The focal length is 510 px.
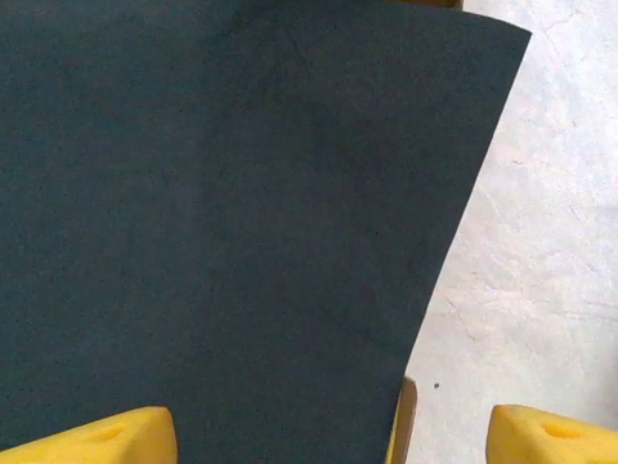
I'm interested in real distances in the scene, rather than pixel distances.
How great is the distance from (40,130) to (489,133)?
0.519 feet

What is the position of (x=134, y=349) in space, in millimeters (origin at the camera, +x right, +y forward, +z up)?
(-60, 176, -41)

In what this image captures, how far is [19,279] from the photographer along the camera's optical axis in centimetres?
17.7

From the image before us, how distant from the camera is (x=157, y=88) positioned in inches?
7.36

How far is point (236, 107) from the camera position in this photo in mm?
186

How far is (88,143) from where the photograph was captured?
0.184 metres

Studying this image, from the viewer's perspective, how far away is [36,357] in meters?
0.174

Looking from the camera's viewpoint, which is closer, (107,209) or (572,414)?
(107,209)

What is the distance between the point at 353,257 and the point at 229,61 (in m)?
0.085

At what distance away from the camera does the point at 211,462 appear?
0.168m

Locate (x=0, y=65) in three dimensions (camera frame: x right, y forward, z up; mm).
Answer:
(-109, 182, 59)

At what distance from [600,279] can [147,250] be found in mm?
208

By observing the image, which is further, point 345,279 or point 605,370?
point 605,370

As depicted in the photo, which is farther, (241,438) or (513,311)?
(513,311)

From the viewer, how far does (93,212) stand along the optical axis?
0.596ft

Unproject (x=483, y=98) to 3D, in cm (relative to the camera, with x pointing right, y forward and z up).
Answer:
(5.9, 17.0, 4.5)

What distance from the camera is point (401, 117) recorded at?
17.6 cm

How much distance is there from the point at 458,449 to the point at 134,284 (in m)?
0.159

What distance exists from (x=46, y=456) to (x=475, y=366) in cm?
19.7

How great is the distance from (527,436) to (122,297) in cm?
14.3

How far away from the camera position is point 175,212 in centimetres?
18.3
